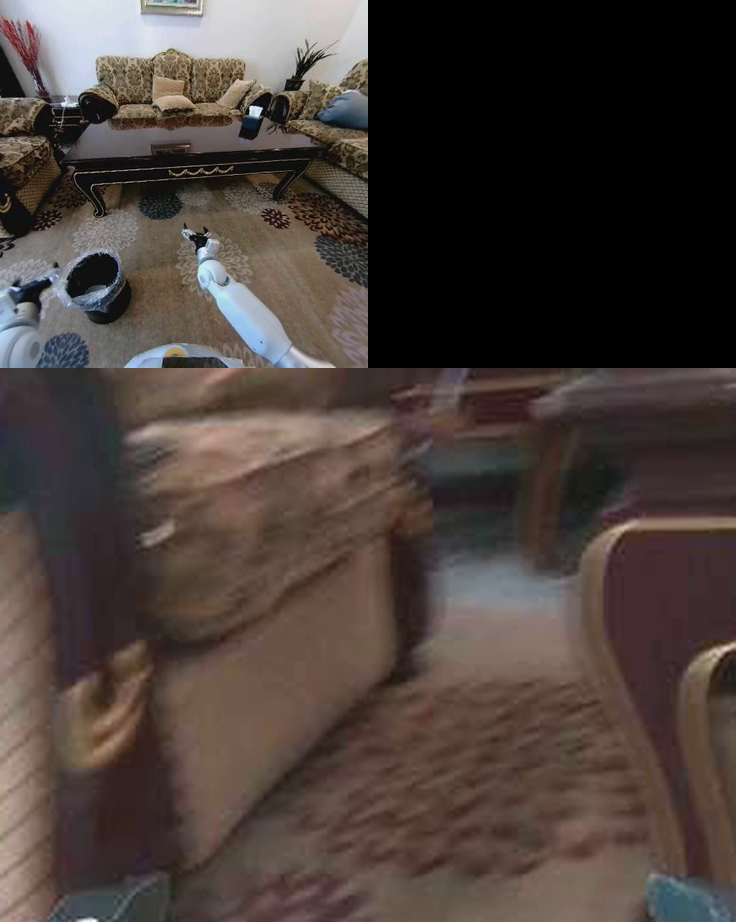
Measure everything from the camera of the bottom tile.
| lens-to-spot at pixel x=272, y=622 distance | 4.0 feet |
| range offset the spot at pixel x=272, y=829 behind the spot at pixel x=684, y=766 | 1.4 feet |
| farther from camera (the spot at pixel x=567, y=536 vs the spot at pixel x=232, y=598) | the spot at pixel x=567, y=536 |
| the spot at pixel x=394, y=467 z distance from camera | 4.6 feet |
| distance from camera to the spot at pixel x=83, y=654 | 2.9 feet |
